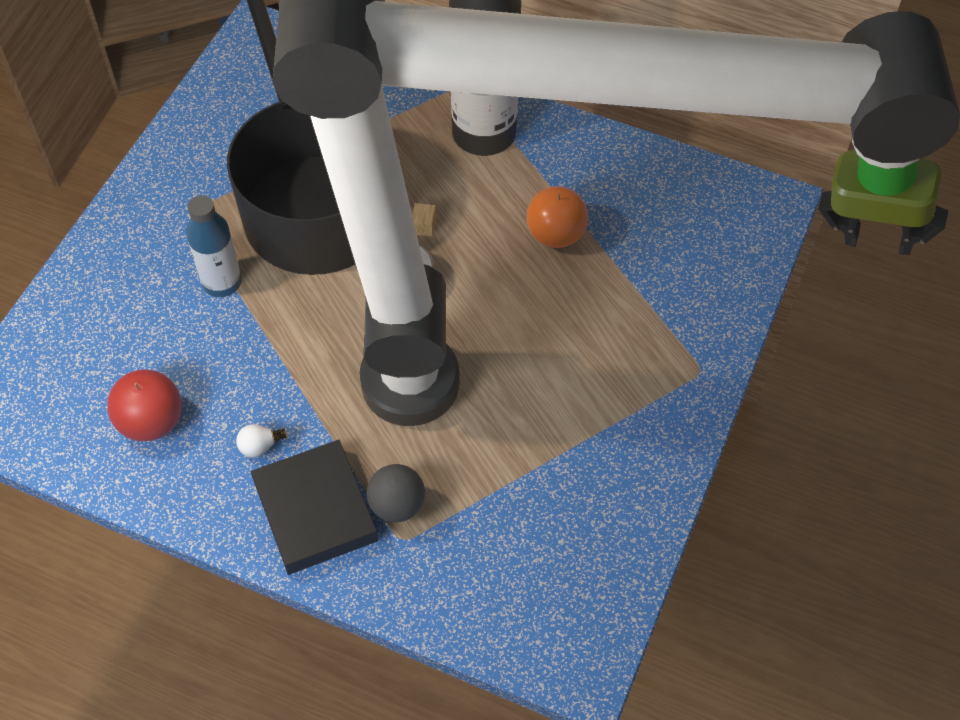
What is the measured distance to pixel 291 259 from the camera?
1.681 metres

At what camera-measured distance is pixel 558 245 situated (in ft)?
5.571

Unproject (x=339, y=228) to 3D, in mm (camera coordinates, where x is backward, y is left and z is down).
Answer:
(-1634, 171, -160)

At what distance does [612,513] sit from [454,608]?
21.2cm

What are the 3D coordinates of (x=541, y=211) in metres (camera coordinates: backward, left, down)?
(-1.678, -0.077, -0.185)

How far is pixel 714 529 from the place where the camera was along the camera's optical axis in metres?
2.332

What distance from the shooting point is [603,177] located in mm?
1790

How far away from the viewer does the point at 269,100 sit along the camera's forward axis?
186.0 centimetres

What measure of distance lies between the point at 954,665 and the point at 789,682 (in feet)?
0.904

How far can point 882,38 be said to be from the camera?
1.167 metres

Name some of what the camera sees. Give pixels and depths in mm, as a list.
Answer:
- box (314, 506): 1505 mm
- block (424, 219): 1721 mm

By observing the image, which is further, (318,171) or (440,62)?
(318,171)

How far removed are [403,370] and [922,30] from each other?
64.7 centimetres

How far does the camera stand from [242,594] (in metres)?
2.267

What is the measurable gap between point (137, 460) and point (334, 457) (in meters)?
0.234

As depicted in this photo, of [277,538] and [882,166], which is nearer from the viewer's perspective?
[882,166]

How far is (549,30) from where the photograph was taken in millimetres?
1124

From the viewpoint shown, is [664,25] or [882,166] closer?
[882,166]
